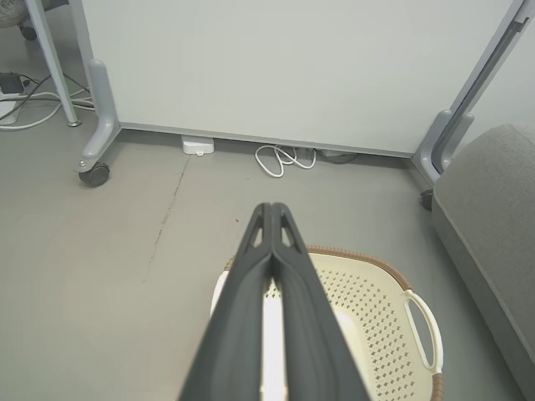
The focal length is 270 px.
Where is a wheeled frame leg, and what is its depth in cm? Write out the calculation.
Location: (92, 170)
Edge pixels: (92, 185), (107, 73)
Size in pixels = √((107 - 92)² + (185 - 73)²) = 113 px
Actual size ≈ 28.3 cm
Depth = focal length × actual size / size in pixels = 270 × 28.3 / 113 = 67.6 cm
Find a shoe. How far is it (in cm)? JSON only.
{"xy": [8, 14], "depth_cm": 118.8}
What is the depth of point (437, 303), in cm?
57.9
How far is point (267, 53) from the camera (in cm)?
65.0
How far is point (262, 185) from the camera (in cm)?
76.7
